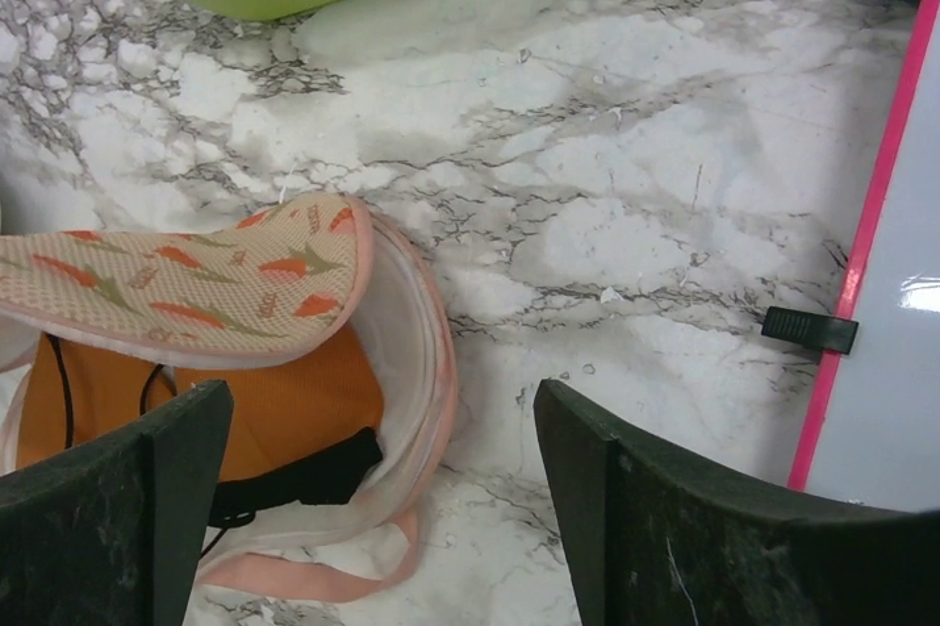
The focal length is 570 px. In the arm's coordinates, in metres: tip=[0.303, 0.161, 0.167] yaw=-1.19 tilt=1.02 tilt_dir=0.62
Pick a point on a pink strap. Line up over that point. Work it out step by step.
Pink strap: at (255, 572)
Going straight down, the gripper lands at: (493, 383)
Error right in the picture ≈ -0.142 m
Error up in the picture ≈ -0.110 m
Picture right, in the arm's axes = (cos(yaw), sin(yaw)) = (cos(-1.19), sin(-1.19)) = (0.372, -0.928)
Picture up, in the arm's axes = (-sin(yaw), cos(yaw)) = (0.928, 0.372)
Move = error right · picture right + error up · picture up = -0.142 · (0.372, -0.928) + (-0.110) · (0.928, 0.372) = (-0.155, 0.091) m
Target = tip + move = (0.303, 0.161) + (-0.155, 0.091) = (0.148, 0.252) m
Length of the move = √((-0.155)² + 0.091²) = 0.180 m
Lined up before the move (within 0.02 m)? 0.180 ≥ 0.02, so no
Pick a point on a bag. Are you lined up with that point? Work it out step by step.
Bag: at (243, 301)
Going straight down, the gripper lands at: (493, 383)
Error right in the picture ≈ -0.087 m
Error up in the picture ≈ 0.036 m
Picture right, in the arm's axes = (cos(yaw), sin(yaw)) = (cos(-1.19), sin(-1.19)) = (0.372, -0.928)
Picture up, in the arm's axes = (-sin(yaw), cos(yaw)) = (0.928, 0.372)
Move = error right · picture right + error up · picture up = -0.087 · (0.372, -0.928) + 0.036 · (0.928, 0.372) = (0.001, 0.094) m
Target = tip + move = (0.303, 0.161) + (0.001, 0.094) = (0.304, 0.255) m
Length of the move = √(0.001² + 0.094²) = 0.094 m
Lined up (within 0.02 m)? 0.094 ≥ 0.02, so no
